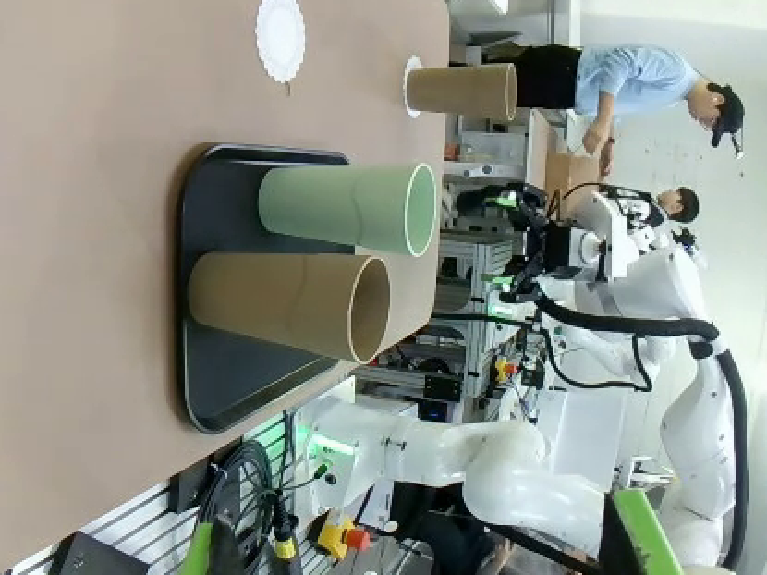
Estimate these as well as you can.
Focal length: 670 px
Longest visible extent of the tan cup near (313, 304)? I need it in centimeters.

17.0 cm

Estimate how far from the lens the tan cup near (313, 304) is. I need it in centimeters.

50.0 cm

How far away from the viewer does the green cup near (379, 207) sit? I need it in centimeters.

58.1 cm

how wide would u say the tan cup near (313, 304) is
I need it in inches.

2.8 in

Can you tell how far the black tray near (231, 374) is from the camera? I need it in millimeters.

639 mm

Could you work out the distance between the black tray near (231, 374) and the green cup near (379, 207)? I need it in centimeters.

21.6 cm

